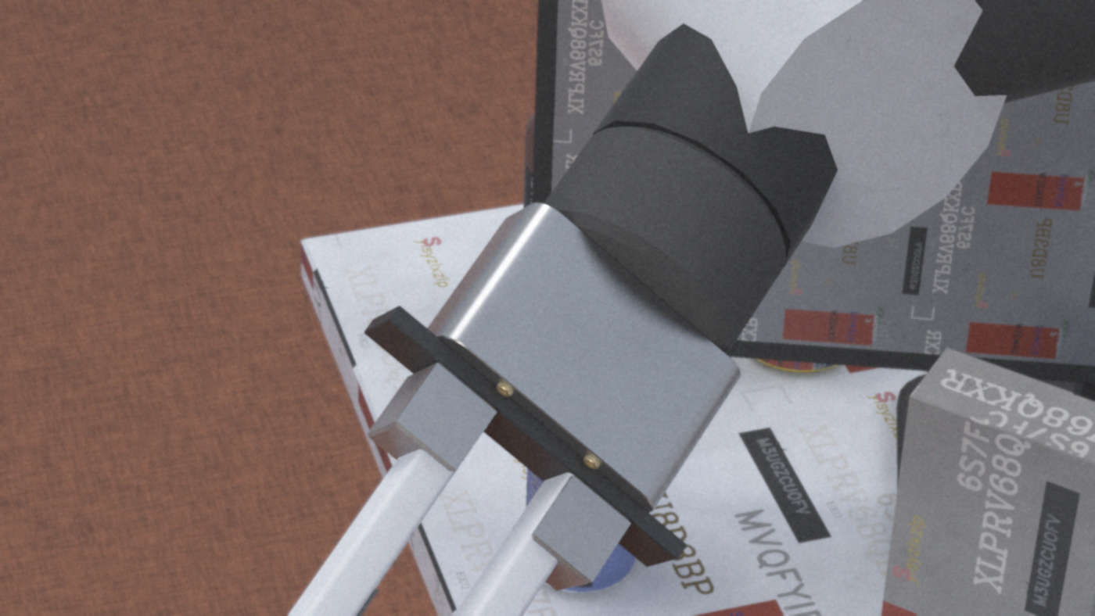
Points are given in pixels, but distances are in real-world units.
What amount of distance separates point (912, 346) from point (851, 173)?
516 millimetres

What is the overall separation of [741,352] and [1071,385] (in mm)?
203

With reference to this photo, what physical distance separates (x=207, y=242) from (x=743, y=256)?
7.589ft

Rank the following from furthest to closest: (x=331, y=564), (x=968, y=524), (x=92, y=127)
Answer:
(x=92, y=127)
(x=968, y=524)
(x=331, y=564)

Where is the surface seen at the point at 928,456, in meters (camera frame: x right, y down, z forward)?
(0.164, 0.064, 1.309)

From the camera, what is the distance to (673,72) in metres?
0.925

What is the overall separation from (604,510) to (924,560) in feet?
1.566

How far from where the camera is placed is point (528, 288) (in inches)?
35.05

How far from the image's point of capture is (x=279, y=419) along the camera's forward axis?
9.708ft

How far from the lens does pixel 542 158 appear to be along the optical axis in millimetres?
1398

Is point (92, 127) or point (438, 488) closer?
point (438, 488)

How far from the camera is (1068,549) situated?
4.256ft

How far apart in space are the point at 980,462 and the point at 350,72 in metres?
2.207

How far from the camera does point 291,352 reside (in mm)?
3041

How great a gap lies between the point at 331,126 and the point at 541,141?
198.1cm

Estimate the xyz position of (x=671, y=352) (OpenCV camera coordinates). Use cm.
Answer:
(3.7, 1.3, 90.6)

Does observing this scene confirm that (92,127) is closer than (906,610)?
No

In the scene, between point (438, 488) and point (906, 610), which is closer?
point (438, 488)

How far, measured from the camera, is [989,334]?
1438 millimetres

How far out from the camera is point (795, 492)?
150.6cm

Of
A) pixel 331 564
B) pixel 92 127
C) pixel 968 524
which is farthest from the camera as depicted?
pixel 92 127

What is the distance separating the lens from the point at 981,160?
1.378 metres

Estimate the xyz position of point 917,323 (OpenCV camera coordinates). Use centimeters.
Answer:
(17.5, 0.7, 143.8)
